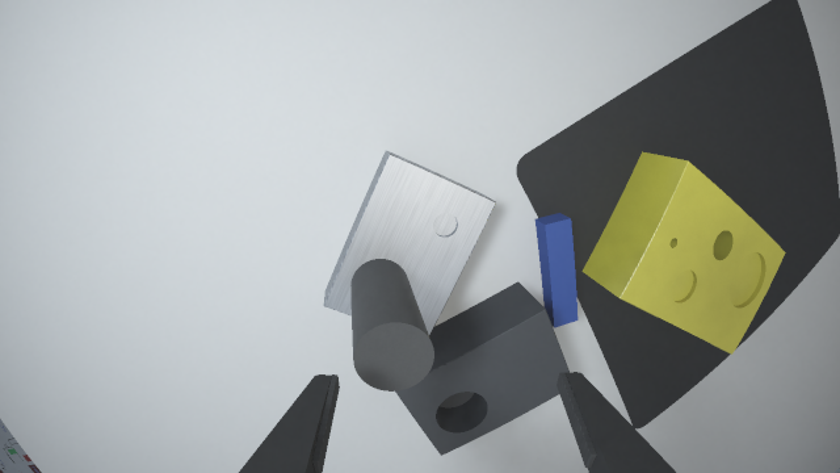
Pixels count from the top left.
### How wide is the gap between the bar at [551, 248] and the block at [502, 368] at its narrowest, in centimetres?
0.6

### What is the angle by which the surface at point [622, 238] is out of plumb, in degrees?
0

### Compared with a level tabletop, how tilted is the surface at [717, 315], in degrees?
0

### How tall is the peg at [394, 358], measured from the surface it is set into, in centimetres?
6.9

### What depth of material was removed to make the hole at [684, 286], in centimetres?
0.3

